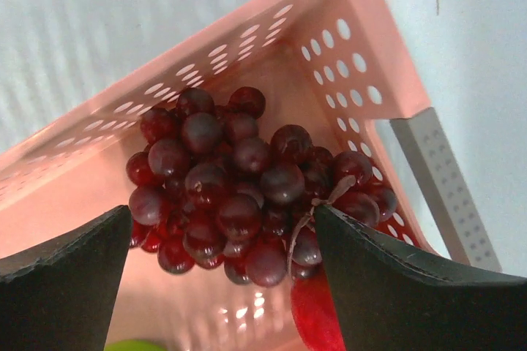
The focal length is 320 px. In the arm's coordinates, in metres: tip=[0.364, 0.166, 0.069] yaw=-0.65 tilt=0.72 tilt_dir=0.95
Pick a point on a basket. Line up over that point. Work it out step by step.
Basket: pixel (315, 50)
Where the gripper would land: (223, 213)
Error right in the image: about 0.046 m
Error up in the image: about 0.078 m
Image right, in the arm's axes = (cos(yaw), sin(yaw)) = (cos(-0.65), sin(-0.65)) = (0.796, -0.605)
Image up, in the arm's axes = (-sin(yaw), cos(yaw)) = (0.605, 0.796)
Move = error right * image right + error up * image up = 0.046 * (0.796, -0.605) + 0.078 * (0.605, 0.796) = (0.084, 0.034) m
Target = tip + move = (0.364, 0.166) + (0.084, 0.034) = (0.448, 0.200) m
Distance to move = sqrt(0.084^2 + 0.034^2) = 0.091 m
Lined up to begin with (within 0.02 m)? 0.091 >= 0.02, so no
